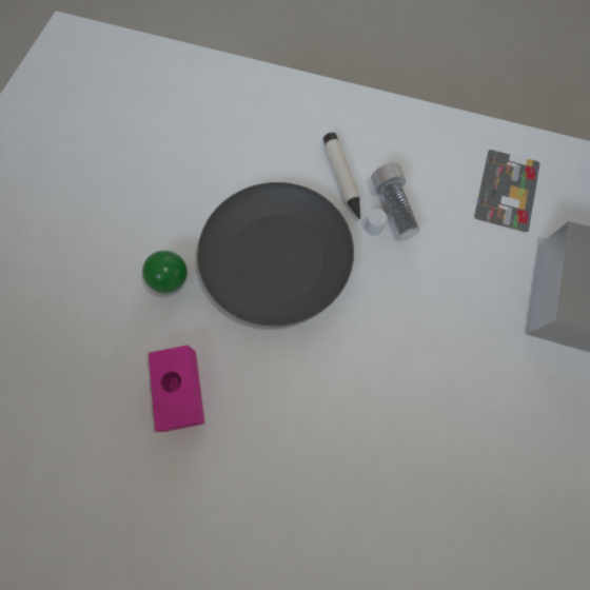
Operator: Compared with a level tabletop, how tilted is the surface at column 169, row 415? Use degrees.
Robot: 0
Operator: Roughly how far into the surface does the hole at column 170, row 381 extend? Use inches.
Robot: 1.0
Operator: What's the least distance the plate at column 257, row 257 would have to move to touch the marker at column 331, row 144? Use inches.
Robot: 0.7
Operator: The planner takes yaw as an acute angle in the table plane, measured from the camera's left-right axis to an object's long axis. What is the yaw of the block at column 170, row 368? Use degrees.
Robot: 79
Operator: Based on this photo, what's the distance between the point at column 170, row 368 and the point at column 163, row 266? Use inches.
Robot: 3.5
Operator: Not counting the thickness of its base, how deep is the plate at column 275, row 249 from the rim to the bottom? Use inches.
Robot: 0.7
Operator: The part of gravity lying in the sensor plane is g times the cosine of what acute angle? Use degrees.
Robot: 72
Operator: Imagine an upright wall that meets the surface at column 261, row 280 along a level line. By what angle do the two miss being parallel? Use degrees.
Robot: 90
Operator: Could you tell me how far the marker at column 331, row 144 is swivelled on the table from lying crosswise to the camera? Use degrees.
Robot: 74
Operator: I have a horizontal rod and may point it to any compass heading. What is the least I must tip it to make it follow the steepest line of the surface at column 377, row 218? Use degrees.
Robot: 1
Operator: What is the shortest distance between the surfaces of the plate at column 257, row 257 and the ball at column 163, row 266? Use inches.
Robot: 0.4
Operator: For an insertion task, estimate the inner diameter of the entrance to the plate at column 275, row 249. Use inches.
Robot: 5.6
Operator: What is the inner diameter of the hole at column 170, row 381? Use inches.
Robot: 0.7
